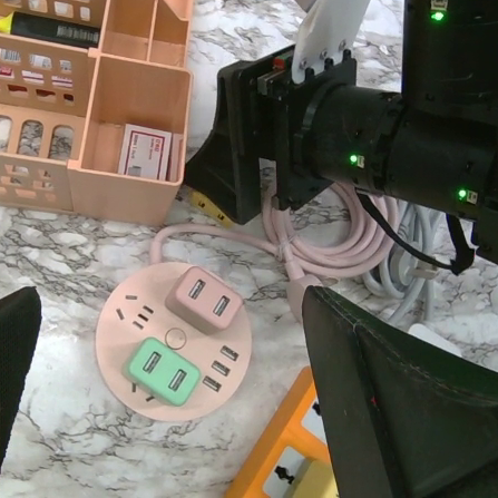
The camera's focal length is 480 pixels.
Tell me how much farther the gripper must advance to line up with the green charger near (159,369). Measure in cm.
3.8 centimetres
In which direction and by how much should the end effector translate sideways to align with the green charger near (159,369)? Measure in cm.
Left 1.3 centimetres
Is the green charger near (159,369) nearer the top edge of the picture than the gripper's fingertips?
No
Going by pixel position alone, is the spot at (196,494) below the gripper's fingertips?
Yes
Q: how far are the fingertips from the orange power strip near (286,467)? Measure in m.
0.227 metres
